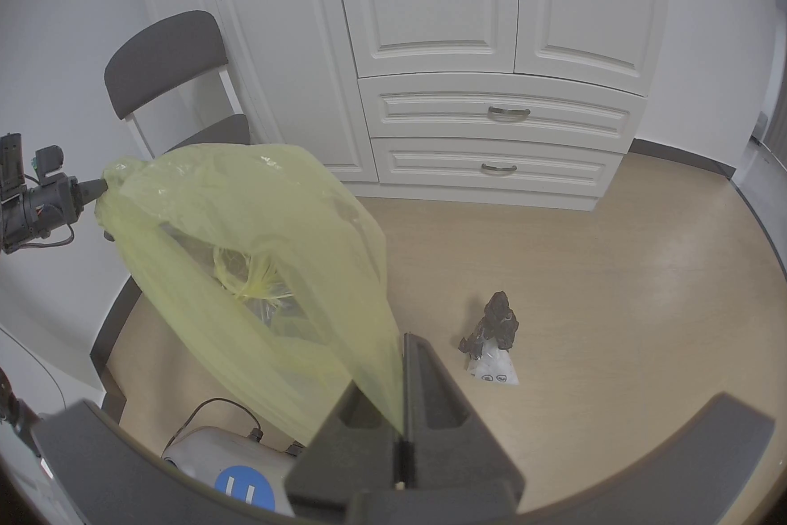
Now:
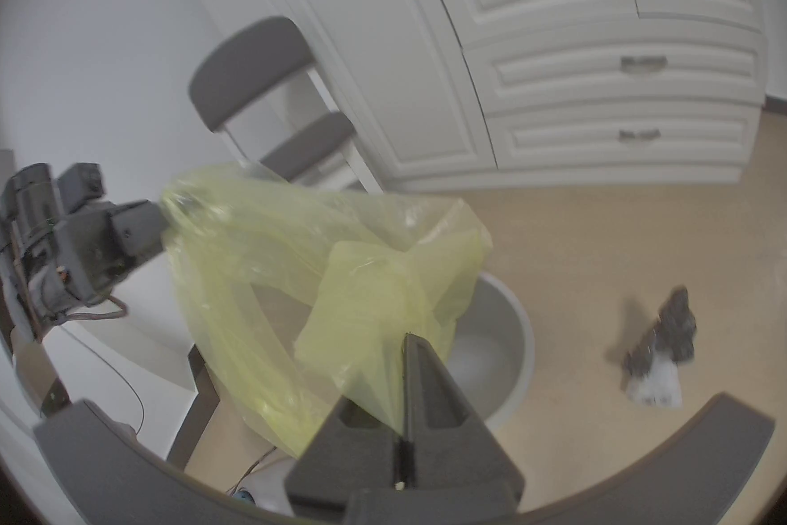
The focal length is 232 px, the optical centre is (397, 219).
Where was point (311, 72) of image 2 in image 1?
[222, 72]
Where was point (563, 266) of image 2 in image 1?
[421, 268]
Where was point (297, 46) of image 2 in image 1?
[214, 45]
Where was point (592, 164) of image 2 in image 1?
[458, 187]
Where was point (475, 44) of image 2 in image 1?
[370, 77]
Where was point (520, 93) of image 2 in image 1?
[401, 124]
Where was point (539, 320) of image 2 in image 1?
[399, 310]
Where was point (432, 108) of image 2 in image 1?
[327, 124]
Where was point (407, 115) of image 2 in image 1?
[304, 126]
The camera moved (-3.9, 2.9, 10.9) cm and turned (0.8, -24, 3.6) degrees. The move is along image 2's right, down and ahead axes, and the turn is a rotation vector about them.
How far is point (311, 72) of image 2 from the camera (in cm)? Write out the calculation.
In image 1: (222, 72)
Lens distortion: too large to triangulate
Depth by eye ≈ 58.4 cm
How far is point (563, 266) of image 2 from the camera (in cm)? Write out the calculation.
In image 1: (421, 268)
Lens distortion: too large to triangulate
Depth by eye ≈ 45.4 cm
